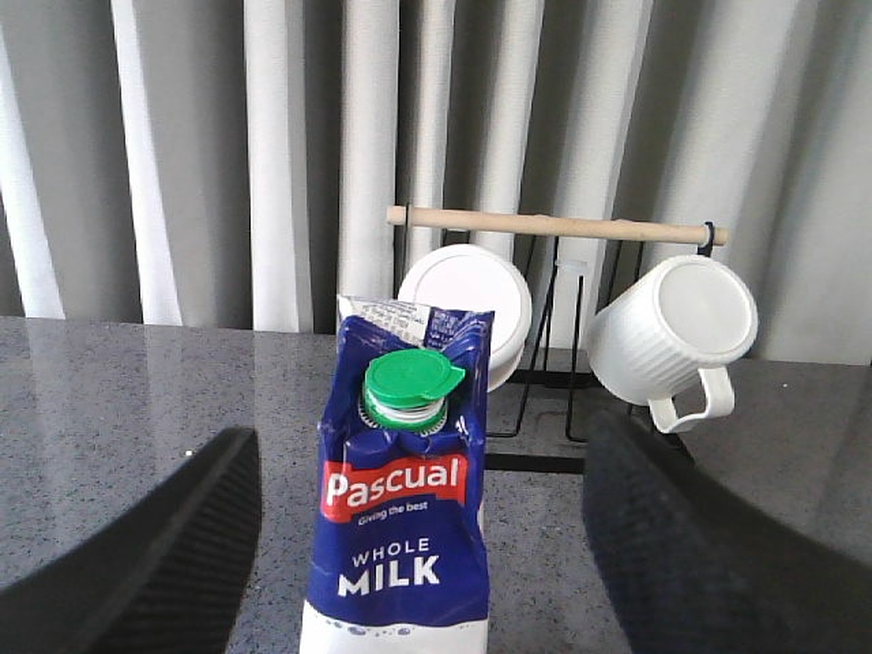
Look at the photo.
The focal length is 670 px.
**Looking at the picture, what's the actual width of the cup at (673, 330)?**
roughly 116 millimetres

**From this vantage point, how far off is the cup at (673, 330)?**
roughly 420 millimetres

